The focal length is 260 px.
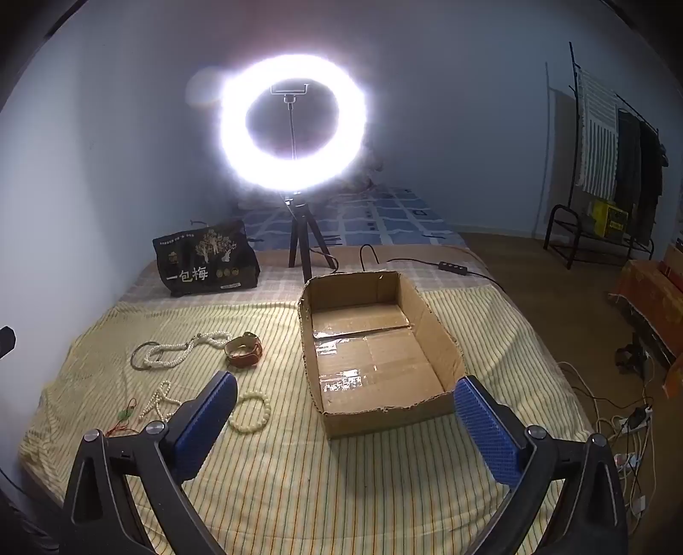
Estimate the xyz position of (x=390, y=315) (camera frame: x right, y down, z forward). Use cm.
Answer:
(7.9, 3.2, 43.9)

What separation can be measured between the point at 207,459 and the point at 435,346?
32.7cm

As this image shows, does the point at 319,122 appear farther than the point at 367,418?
Yes

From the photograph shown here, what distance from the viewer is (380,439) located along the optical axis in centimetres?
26.1

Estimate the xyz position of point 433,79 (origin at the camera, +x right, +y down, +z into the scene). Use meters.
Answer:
(0.585, -1.417, 1.198)

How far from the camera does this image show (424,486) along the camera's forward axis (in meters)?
0.207

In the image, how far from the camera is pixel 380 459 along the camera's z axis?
0.787 ft

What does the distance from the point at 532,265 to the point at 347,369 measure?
1578mm

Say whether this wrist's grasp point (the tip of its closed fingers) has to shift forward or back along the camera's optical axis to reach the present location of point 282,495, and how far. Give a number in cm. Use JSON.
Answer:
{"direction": "forward", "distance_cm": 7.7}

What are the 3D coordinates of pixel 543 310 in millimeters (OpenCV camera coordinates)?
(937, 65, 975)

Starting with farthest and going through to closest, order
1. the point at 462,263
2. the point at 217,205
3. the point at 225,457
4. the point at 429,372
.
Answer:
the point at 217,205
the point at 462,263
the point at 429,372
the point at 225,457

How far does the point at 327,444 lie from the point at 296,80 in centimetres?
55.7

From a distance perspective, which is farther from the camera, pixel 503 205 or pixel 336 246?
pixel 503 205

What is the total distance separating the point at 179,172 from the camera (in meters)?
0.776

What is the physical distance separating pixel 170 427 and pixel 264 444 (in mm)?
235

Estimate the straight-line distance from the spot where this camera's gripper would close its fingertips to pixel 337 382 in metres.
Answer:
0.213

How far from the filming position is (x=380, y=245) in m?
0.716

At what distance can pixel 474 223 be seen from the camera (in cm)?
176.7

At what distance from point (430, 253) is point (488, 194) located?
142.7 centimetres

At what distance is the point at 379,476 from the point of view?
223 millimetres

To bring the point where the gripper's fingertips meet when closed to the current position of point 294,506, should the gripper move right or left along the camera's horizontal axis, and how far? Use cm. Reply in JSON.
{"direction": "left", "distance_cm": 5.0}

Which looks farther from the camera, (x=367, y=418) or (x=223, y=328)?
(x=223, y=328)

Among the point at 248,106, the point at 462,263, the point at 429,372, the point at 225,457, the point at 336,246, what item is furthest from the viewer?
the point at 336,246

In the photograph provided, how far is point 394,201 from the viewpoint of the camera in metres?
1.272

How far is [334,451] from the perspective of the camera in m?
0.252

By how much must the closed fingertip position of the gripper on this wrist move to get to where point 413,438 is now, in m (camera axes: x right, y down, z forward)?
(0.078, 0.123, 0.129)

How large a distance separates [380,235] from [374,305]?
431mm
